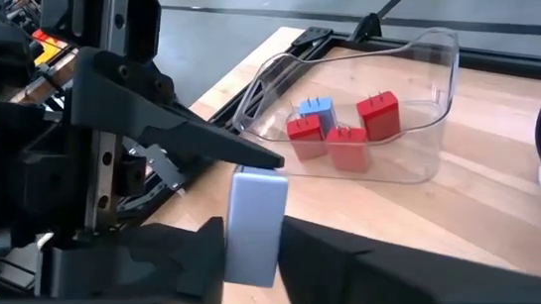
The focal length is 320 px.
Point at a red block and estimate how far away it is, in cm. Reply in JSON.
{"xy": [377, 109], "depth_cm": 41.0}
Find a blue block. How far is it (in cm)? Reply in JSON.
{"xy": [318, 105], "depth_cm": 46.3}
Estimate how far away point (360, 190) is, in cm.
41.6
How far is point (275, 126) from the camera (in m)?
0.571
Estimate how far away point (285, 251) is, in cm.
9.2
